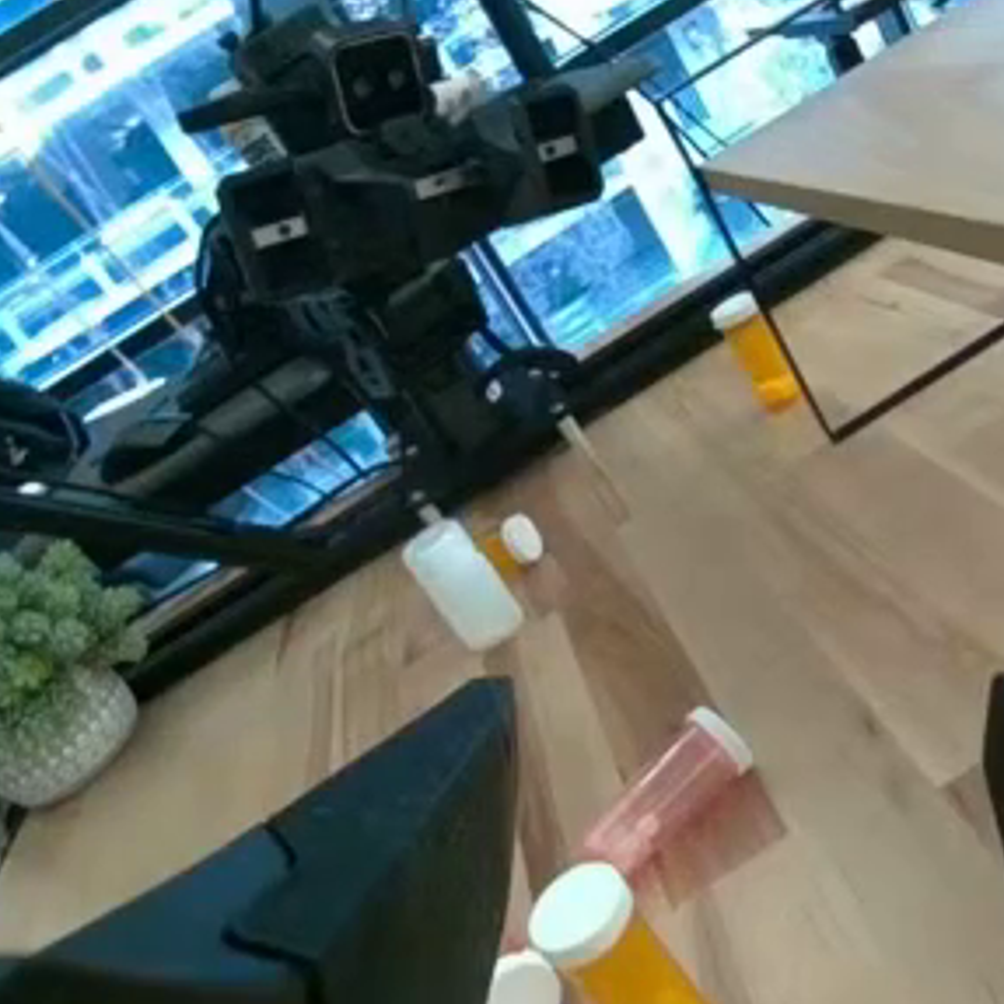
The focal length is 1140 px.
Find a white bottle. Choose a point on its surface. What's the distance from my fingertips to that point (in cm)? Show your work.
Where the fingertips would meet: at (774, 718), depth ≈ 10.9 cm
White bottle: at (449, 564), depth ≈ 54.1 cm
Ahead = object depth - fingertip depth = 54.1 - 10.9 = 43.2 cm
Right of the fingertips ≈ -11.3 cm
Down from the fingertips ≈ 0.0 cm
Total distance = √(ahead² + right² + down²) = √(43.2² + (-11.3)² + 0.0²) = 44.7 cm
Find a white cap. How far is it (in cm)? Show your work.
Position in the image: (582, 911)
Edge pixels: (544, 952), (621, 875)
Size in pixels = √((621 - 544)² + (952 - 875)²) = 109 px
True size ≈ 2.5 cm
Distance from the camera = focal length · true size / size in pixels = 1140 · 2.5 / 109 = 26.1 cm
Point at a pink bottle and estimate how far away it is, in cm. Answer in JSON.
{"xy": [704, 757], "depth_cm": 38.3}
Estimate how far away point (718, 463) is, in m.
0.600
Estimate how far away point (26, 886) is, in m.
0.604
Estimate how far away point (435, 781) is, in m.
0.081
